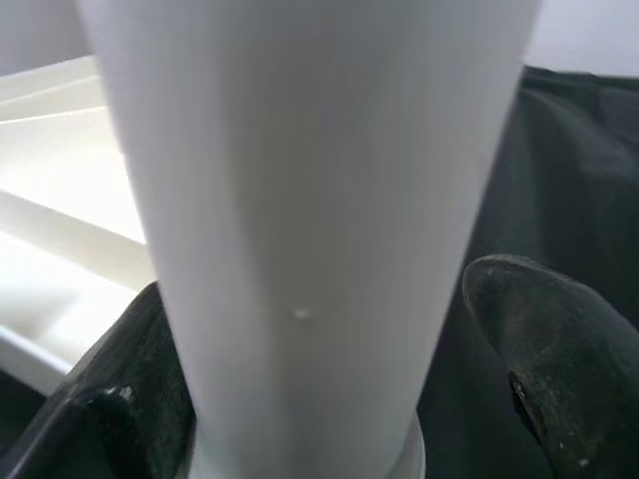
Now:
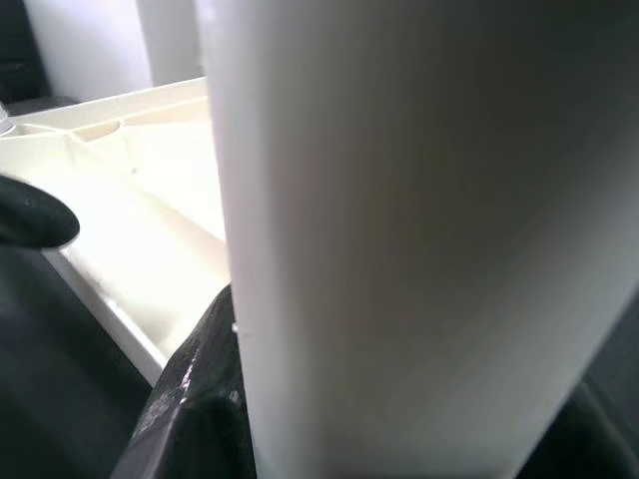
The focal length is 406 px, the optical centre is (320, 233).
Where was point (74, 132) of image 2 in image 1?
out of view
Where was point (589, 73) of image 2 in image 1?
out of view
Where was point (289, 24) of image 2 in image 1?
out of view
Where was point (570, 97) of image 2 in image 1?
out of view
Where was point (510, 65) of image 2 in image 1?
out of view
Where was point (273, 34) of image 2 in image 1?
out of view
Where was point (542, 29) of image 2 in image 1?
out of view
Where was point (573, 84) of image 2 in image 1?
out of view
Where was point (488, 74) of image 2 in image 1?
out of view
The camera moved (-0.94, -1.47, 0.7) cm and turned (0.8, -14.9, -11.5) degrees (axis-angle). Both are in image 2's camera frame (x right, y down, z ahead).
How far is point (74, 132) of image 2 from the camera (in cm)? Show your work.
In image 1: out of view, so can't triangulate
Depth by eye ~ 26.8 cm
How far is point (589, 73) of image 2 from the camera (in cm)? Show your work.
In image 1: out of view, so can't triangulate
Depth by eye ~ 4.2 cm
